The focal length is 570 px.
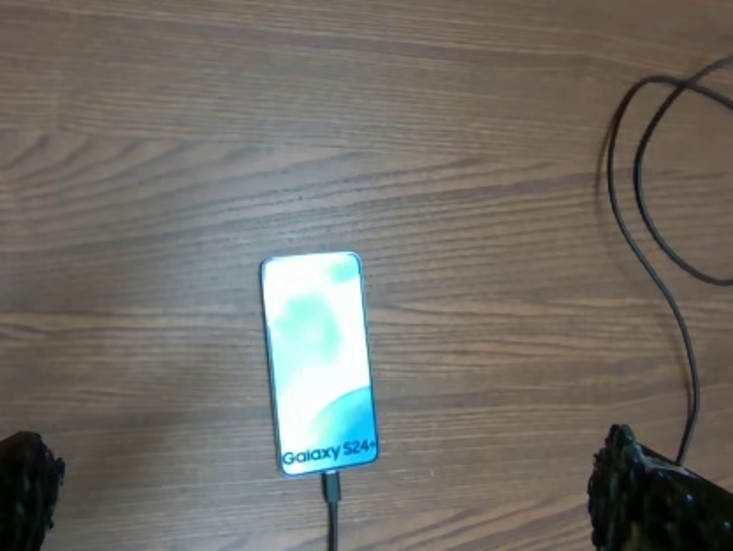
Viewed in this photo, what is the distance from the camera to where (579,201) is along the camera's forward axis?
20.21 inches

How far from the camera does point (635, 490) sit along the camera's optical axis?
0.089 m

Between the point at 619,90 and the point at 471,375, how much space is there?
0.982ft

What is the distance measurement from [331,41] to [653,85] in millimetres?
314

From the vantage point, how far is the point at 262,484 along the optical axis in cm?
41.0

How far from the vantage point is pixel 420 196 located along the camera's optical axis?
1.524ft

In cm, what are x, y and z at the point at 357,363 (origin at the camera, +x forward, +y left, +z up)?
(43.0, 0.7, -6.5)

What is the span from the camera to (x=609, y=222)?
1.715 feet

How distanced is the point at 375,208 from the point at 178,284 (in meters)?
0.161

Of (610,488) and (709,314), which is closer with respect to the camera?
(610,488)

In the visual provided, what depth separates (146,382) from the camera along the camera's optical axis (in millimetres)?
389

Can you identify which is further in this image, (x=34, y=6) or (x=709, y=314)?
(x=709, y=314)

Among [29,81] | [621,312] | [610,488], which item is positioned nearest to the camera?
[610,488]

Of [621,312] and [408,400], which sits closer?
[408,400]

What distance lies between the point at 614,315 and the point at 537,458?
5.64 inches

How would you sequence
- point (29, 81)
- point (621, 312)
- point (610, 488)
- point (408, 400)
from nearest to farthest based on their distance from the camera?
point (610, 488)
point (29, 81)
point (408, 400)
point (621, 312)

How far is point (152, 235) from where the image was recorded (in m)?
0.396

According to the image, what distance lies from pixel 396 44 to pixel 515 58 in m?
0.112

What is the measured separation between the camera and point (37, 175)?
0.374 metres

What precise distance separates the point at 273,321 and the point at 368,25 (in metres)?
0.250

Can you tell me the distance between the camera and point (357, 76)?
454 millimetres

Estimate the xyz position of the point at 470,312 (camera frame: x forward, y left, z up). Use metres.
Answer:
(0.472, -0.084, -0.030)

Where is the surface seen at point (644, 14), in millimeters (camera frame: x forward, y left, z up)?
(552, -264, 248)
